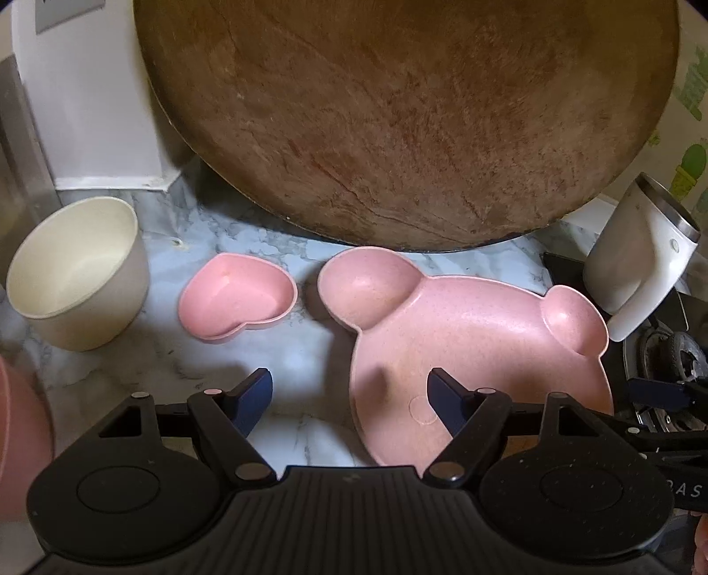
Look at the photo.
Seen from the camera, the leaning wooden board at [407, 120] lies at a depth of 18.1 cm.
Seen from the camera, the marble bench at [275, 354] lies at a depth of 20.3 cm.
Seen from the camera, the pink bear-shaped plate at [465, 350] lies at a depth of 22.1 cm.
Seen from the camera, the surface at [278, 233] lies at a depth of 27.2 cm.
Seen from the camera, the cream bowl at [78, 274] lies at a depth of 20.8 cm.
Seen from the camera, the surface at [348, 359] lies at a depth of 20.9 cm.
